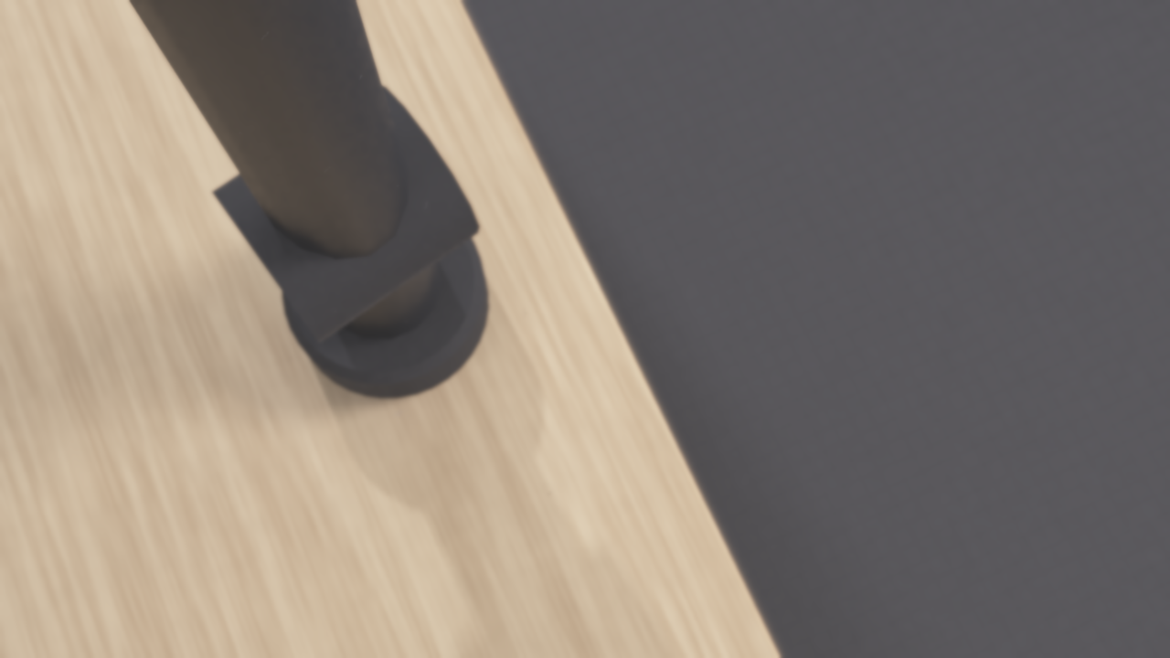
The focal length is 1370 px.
**Question:** what depth is the spot at pixel (1133, 568) at
**Answer:** 1.40 meters

**Question:** Out of the spot at pixel (466, 190) and the spot at pixel (1098, 649), which is closer in?
**Answer:** the spot at pixel (466, 190)

**Question:** What's the distance to the spot at pixel (681, 3) from the camera position?
**Answer:** 1.59 meters

**Question:** For this image, determine the depth of the spot at pixel (371, 40).
**Answer:** 0.64 meters

**Question:** Let me know the depth of the spot at pixel (300, 262).
**Answer:** 0.46 meters

**Question:** how far is it the spot at pixel (681, 3) to the spot at pixel (1098, 649)
**Answer:** 0.83 meters

**Question:** how far is it the spot at pixel (706, 354) to the spot at pixel (300, 262)
**Answer:** 1.03 meters

